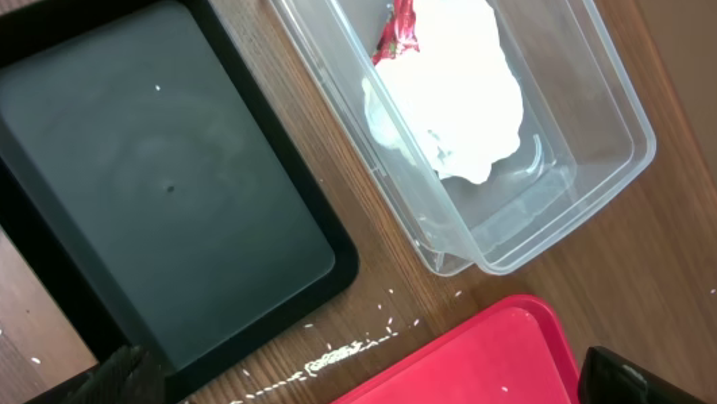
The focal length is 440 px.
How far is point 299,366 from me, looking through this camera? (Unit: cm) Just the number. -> 35.9
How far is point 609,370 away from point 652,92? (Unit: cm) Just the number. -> 50.4
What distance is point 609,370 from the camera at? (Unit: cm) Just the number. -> 8.1
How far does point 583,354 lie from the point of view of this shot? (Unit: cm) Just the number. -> 43.7
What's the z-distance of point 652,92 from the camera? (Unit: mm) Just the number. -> 474
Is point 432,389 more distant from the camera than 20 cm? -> Yep.
